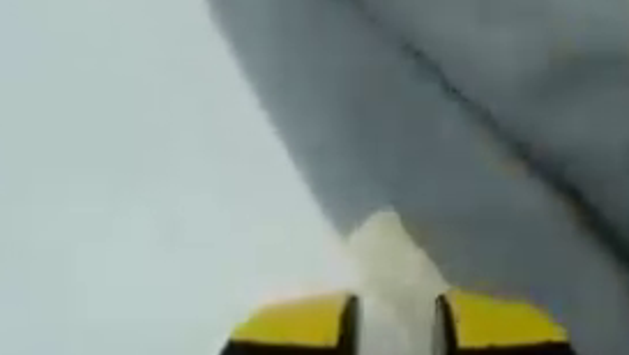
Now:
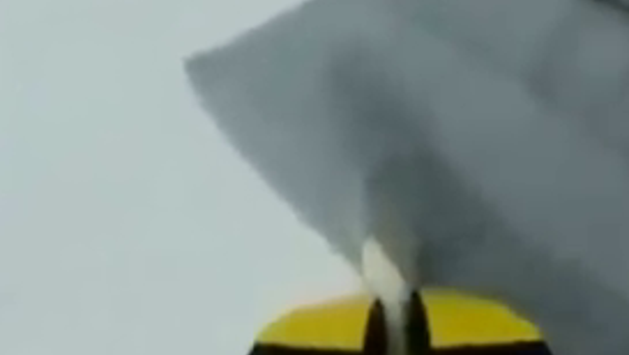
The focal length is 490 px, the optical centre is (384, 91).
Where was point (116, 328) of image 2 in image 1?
[106, 213]
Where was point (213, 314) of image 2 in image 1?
[210, 228]
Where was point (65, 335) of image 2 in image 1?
[49, 205]
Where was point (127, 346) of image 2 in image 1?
[113, 235]
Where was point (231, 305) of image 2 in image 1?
[231, 224]
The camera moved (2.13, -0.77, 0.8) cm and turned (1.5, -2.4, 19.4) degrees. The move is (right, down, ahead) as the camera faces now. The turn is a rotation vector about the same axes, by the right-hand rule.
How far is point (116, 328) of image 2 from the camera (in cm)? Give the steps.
Same point in image 1: (106, 213)
Lens distortion: too large to triangulate
Depth by eye: about 12.1 cm
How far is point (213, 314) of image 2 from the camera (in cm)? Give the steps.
Same point in image 1: (210, 228)
Lens distortion: too large to triangulate
Depth by eye: about 12.7 cm
